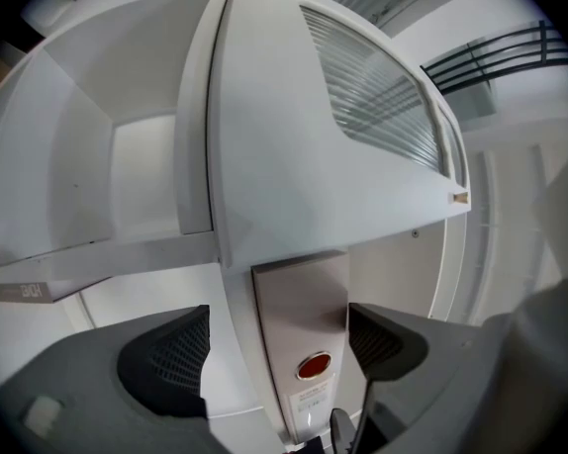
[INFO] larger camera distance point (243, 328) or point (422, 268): point (422, 268)
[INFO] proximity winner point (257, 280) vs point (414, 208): point (257, 280)
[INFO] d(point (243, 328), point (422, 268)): 32 centimetres
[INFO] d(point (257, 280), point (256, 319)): 3 centimetres
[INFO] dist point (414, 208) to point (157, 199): 39 centimetres
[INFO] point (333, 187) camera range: 7 centimetres
